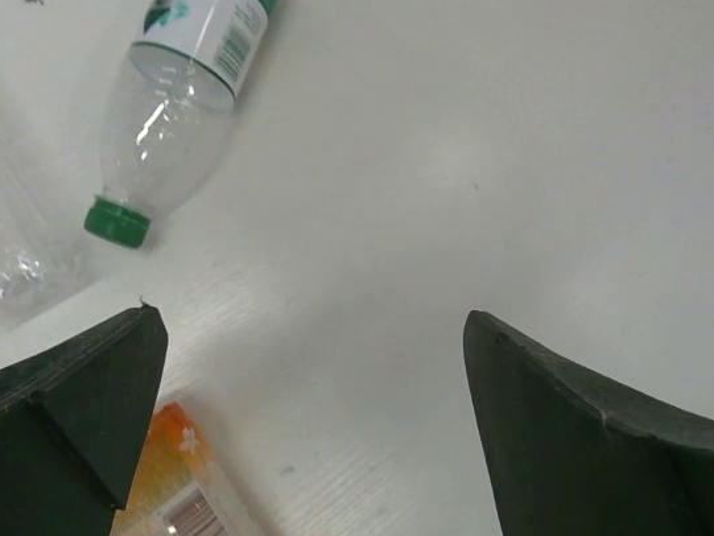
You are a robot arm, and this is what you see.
range to the surface at (492,380) - 0.124 meters
camera-to-surface at (217,41) distance - 0.297 meters
depth of the white table located at (582,132) - 0.396 meters
the surface at (300,390) z distance from camera - 0.341 meters
3D distance between the white table located at (582,132) and the surface at (518,460) - 0.339 meters
farther from viewpoint the surface at (586,457) vs the surface at (491,296) - the surface at (491,296)
distance from the surface at (217,41) to the surface at (589,58) - 0.260 meters
the surface at (589,58) or the surface at (518,460) in front - the surface at (518,460)
